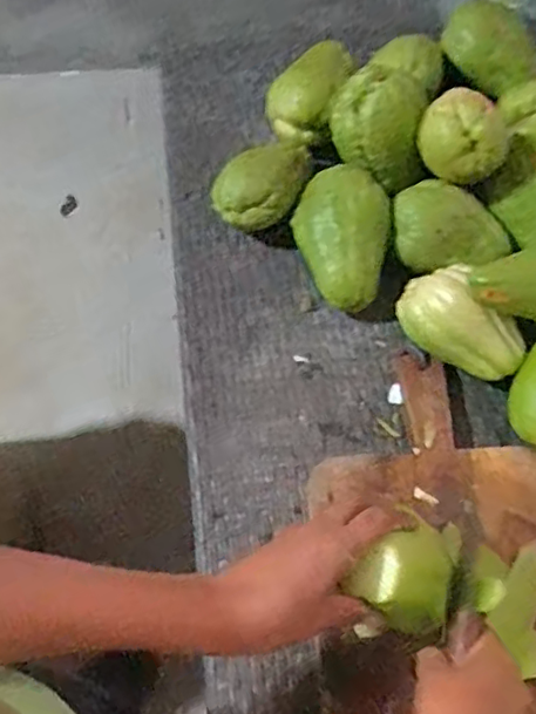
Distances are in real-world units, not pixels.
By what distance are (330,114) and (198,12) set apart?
110.1 centimetres

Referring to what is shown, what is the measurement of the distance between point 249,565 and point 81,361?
1202mm

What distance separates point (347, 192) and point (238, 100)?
0.776 feet

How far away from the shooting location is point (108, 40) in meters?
1.690

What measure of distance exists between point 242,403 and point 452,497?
0.701 ft

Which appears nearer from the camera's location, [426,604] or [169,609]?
[169,609]

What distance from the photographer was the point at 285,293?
72.1 centimetres

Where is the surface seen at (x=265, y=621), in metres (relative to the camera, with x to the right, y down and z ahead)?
(-0.001, 0.158, 0.408)

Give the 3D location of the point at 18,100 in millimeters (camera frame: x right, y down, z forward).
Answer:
(-588, -603, 1669)

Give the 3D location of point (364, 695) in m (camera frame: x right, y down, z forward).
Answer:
(0.077, 0.272, 0.547)

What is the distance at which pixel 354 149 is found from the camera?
0.698 meters

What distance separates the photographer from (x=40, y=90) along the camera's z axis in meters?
1.684

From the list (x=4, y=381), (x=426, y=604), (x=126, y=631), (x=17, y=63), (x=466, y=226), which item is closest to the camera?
(x=126, y=631)

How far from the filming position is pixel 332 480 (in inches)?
24.49

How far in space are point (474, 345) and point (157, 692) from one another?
40.9 cm

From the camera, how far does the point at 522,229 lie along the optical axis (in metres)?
0.698

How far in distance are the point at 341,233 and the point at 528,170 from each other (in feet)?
0.650

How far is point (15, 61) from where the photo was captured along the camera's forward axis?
1.753 metres

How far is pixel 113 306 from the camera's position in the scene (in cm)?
158.9

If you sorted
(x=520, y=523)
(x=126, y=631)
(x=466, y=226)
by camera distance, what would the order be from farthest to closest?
(x=466, y=226) → (x=520, y=523) → (x=126, y=631)

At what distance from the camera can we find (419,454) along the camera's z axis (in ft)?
2.050

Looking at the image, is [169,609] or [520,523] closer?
[169,609]

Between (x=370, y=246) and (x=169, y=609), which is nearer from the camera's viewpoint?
(x=169, y=609)
